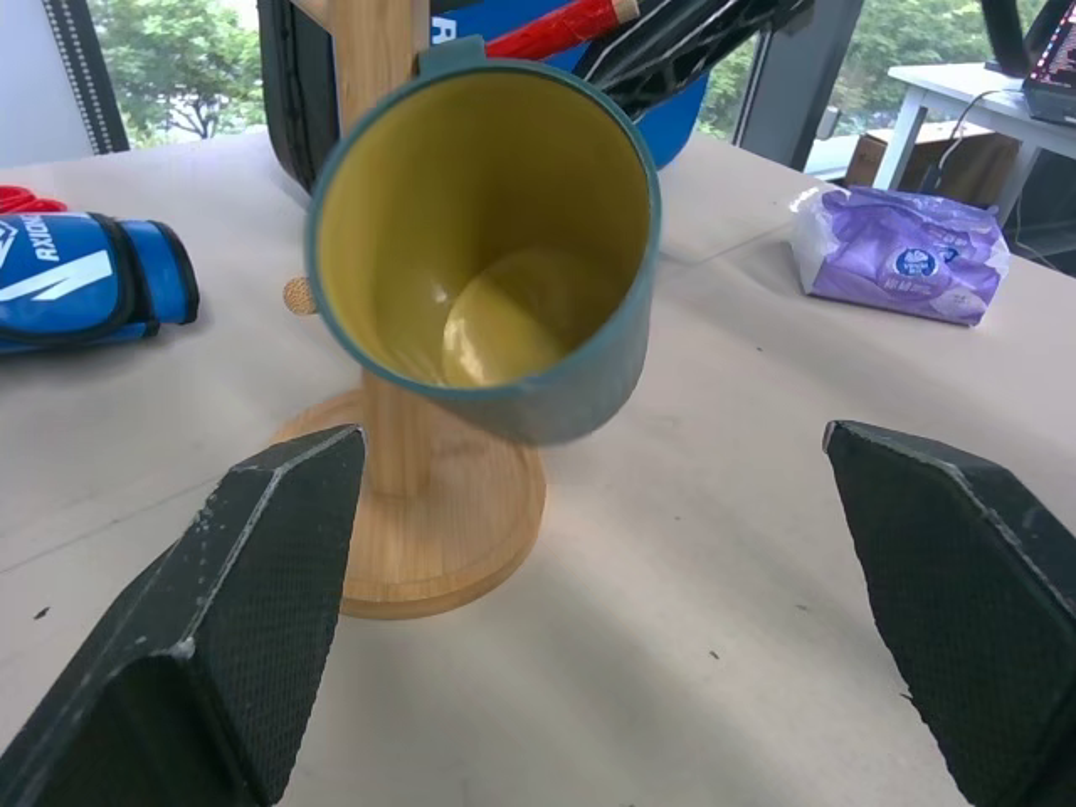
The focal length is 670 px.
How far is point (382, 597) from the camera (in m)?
0.232
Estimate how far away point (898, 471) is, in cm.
8.3
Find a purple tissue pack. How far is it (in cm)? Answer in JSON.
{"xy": [900, 253], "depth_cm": 42.2}
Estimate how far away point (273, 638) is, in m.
0.068
